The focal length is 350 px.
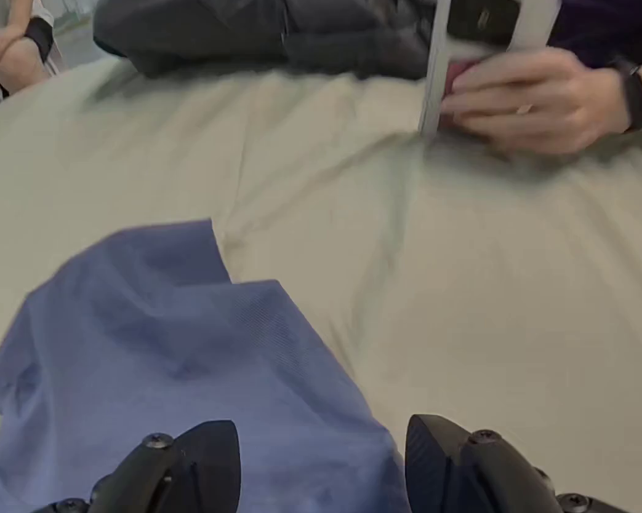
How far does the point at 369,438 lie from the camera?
123 mm

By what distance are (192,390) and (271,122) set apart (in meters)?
0.209

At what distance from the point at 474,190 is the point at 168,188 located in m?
0.205

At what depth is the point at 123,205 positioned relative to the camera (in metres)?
0.225

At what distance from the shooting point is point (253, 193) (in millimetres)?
217

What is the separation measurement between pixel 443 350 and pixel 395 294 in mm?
36

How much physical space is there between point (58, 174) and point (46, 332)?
198 mm

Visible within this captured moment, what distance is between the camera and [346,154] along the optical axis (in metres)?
0.233

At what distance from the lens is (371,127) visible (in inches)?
9.91

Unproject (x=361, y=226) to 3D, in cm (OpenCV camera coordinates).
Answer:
(2.2, -1.7, 19.3)

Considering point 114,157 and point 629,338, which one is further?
point 114,157

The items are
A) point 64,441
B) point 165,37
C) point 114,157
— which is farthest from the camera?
point 165,37

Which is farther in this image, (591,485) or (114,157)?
(114,157)

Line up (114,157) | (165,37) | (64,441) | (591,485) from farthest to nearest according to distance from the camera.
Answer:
(165,37) → (114,157) → (64,441) → (591,485)

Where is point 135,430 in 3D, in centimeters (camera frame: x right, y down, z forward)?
(-8.3, 7.6, 12.9)

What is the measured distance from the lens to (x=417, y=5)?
27.9cm

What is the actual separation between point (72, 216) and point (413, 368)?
26.0 cm

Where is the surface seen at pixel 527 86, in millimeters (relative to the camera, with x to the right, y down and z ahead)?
(132, -111, 182)

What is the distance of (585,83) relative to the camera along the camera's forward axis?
17.3 cm

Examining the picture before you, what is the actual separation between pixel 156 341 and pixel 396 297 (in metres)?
0.116

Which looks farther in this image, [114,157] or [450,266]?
[114,157]

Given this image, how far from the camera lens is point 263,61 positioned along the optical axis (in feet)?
1.138

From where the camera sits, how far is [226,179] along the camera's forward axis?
228 mm
